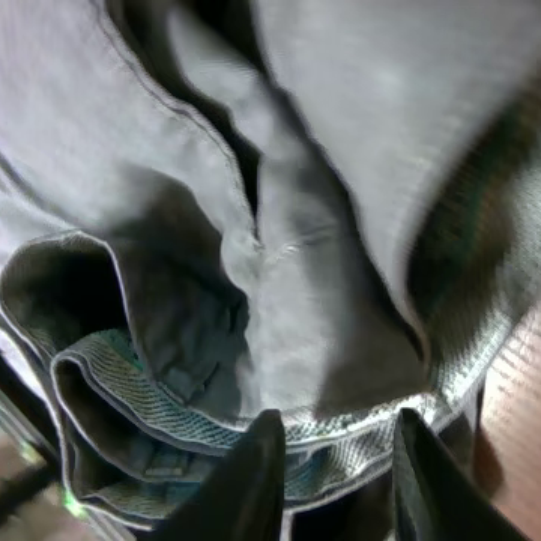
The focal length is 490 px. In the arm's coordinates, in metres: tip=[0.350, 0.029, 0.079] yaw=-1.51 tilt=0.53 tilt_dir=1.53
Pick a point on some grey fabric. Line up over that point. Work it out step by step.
Grey fabric: at (319, 299)
Where the gripper would land: (394, 381)
Error right in the image ≈ -0.020 m
Error up in the image ≈ 0.018 m
Image right, in the arm's axes = (cos(yaw), sin(yaw)) = (cos(-1.51), sin(-1.51)) = (0.061, -0.998)
Image up, in the arm's axes = (-sin(yaw), cos(yaw)) = (0.998, 0.061)
Move = error right * image right + error up * image up = -0.020 * (0.061, -0.998) + 0.018 * (0.998, 0.061) = (0.017, 0.021) m
Target = tip + move = (0.350, 0.029) + (0.017, 0.021) = (0.367, 0.050) m
Length of the move = sqrt(0.017^2 + 0.021^2) = 0.027 m
Lined up before moving (within 0.02 m)? 0.027 >= 0.02, so no
